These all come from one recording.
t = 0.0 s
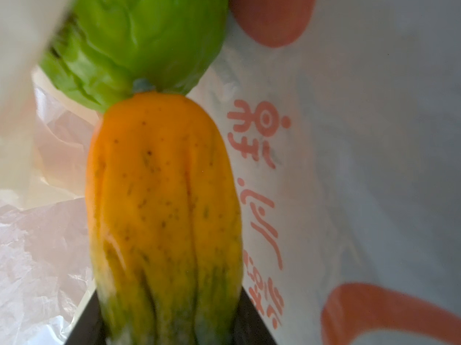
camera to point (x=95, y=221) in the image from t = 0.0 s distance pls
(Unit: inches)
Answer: Roughly 2.3 inches from the viewpoint.
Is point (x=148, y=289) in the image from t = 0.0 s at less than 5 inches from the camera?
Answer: Yes
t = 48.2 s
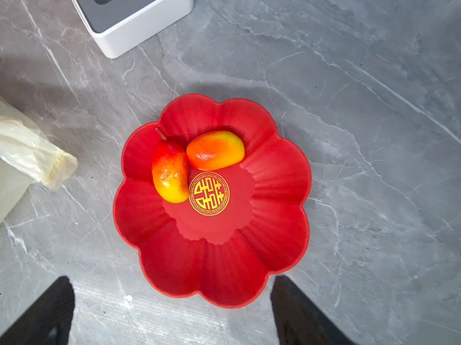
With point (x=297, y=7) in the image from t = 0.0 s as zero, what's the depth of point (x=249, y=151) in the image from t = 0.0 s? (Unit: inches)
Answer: Something like 2.0 inches.
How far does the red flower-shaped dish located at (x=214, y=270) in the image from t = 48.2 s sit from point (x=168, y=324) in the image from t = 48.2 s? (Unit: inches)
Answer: Roughly 3.9 inches.
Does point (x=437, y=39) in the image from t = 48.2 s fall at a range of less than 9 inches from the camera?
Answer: No
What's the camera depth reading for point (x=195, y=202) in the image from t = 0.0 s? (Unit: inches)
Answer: The depth is 2.5 inches.
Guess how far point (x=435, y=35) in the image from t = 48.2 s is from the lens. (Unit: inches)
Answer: Somewhere near 17.3 inches.
